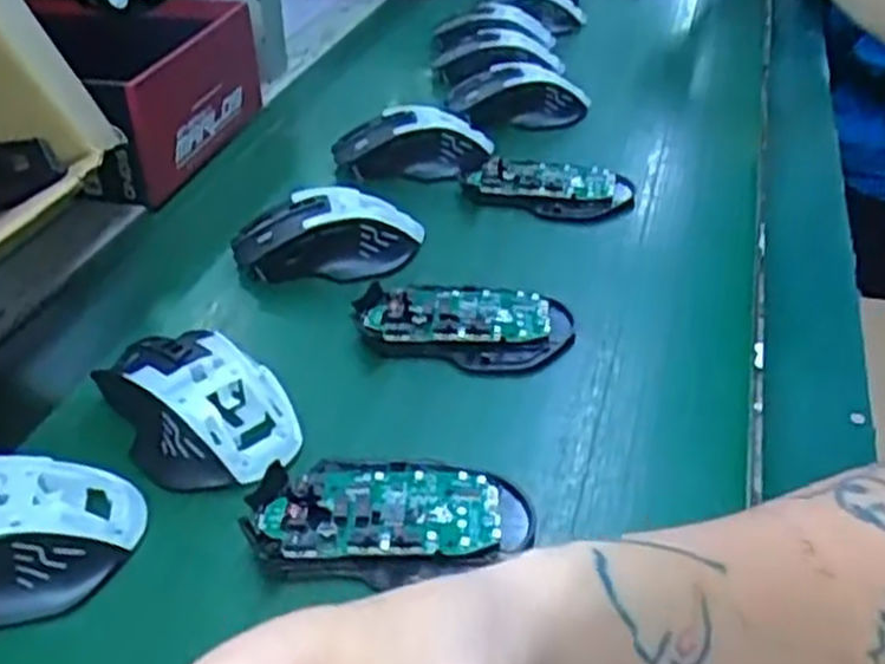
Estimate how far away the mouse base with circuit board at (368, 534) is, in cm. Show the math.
Edges: (238, 522), (536, 528)
Actual span ≈ 12.5 cm
Apparent span = √((536 − 238)² + (528 − 522)²) = 298 px
Focal length ≈ 940 px
Depth = focal length × actual span ÷ apparent span = 940 × 12.5 ÷ 298 = 39.4 cm
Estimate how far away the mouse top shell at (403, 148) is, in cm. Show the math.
Edges: (333, 144), (494, 152)
Actual span ≈ 11.6 cm
Apparent span = √((494 − 333)² + (152 − 144)²) = 161 px
Depth = focal length × actual span ÷ apparent span = 940 × 11.6 ÷ 161 = 67.7 cm
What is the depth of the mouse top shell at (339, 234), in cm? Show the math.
Edges: (232, 241), (425, 238)
Actual span ≈ 11.7 cm
Apparent span = √((425 − 232)² + (241 − 238)²) = 193 px
Depth = focal length × actual span ÷ apparent span = 940 × 11.7 ÷ 193 = 57.0 cm
